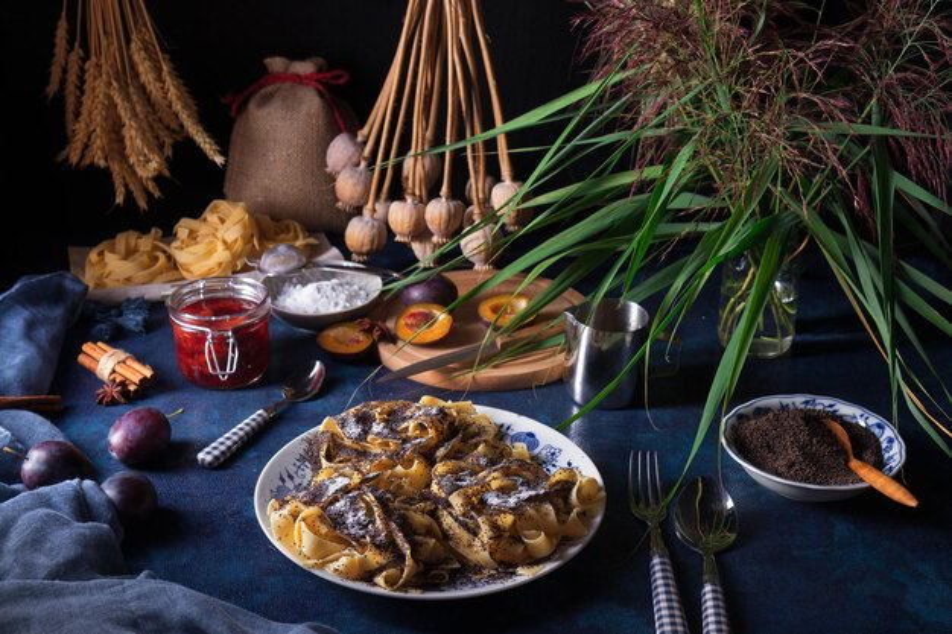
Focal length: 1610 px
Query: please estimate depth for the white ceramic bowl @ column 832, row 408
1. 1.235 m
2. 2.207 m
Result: 1
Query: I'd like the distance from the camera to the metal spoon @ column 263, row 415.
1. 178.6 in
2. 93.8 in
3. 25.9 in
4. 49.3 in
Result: 4
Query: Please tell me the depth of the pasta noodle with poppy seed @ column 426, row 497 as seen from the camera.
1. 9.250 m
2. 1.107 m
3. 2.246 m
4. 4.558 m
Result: 2
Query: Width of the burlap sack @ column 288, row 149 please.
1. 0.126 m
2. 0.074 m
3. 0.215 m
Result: 1
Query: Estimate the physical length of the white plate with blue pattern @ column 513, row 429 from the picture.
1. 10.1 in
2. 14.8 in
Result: 1
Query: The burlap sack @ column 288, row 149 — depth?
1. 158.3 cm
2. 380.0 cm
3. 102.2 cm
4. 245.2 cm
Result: 1
